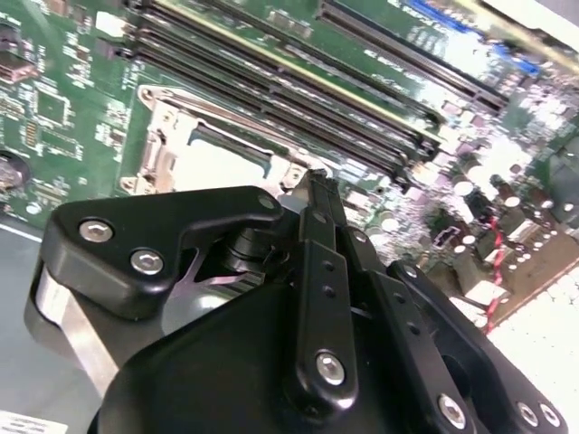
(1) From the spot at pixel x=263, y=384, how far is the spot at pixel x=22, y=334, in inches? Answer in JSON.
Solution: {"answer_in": 7.1}
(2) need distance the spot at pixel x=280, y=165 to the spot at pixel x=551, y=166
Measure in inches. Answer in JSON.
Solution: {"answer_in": 5.3}
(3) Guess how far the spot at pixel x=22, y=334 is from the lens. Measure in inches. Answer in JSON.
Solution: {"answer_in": 7.2}
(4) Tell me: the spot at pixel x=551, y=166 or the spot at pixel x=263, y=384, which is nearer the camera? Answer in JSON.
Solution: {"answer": "spot at pixel x=263, y=384"}
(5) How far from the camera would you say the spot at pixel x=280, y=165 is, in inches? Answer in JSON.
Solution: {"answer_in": 7.1}
